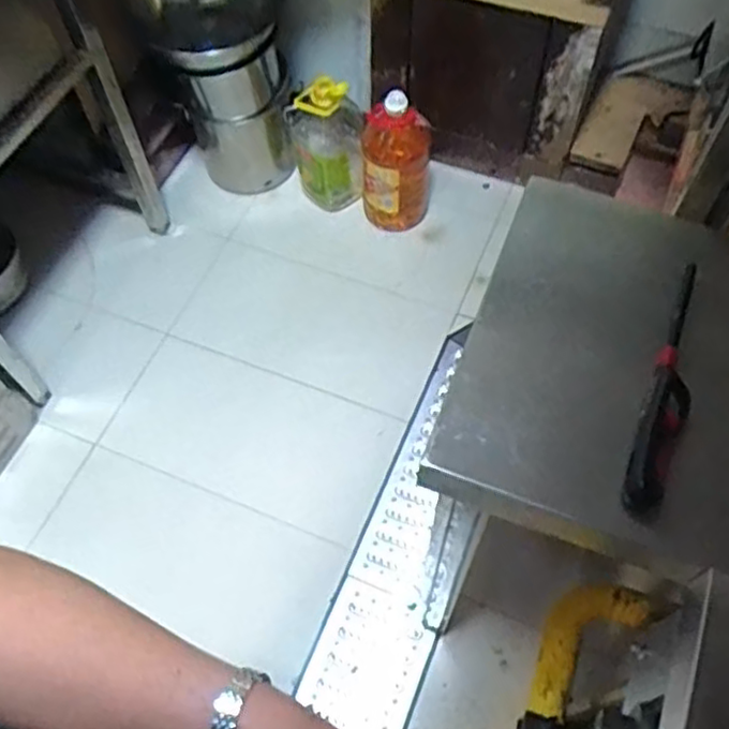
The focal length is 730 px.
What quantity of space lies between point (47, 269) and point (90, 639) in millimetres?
1617

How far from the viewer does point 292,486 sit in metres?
1.465

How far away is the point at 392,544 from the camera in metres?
1.394

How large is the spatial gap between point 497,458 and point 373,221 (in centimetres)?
114.4

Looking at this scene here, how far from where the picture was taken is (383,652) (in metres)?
1.312

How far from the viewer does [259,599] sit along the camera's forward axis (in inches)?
52.99

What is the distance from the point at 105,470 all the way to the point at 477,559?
0.750 m

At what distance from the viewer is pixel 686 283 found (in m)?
0.740

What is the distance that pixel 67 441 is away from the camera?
4.998ft

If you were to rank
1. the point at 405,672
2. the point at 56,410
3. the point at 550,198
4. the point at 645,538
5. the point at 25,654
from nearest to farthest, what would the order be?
the point at 25,654
the point at 645,538
the point at 550,198
the point at 405,672
the point at 56,410

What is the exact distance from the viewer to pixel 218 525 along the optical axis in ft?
4.639

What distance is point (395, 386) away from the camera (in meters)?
1.565

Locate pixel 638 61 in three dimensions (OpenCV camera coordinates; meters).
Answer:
(0.681, -0.753, 1.823)

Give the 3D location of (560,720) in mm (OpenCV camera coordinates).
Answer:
(285, 520, 1069)

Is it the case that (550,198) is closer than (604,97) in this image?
Yes

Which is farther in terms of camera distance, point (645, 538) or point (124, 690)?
point (645, 538)

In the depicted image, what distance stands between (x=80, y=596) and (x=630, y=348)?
530 millimetres

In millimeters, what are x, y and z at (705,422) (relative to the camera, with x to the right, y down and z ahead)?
(339, 58, 728)

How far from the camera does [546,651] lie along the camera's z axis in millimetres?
1129

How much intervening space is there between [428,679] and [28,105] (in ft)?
4.146

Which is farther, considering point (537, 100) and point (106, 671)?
point (537, 100)

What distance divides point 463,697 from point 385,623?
181 millimetres

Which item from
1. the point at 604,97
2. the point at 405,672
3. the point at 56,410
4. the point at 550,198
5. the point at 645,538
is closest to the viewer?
the point at 645,538
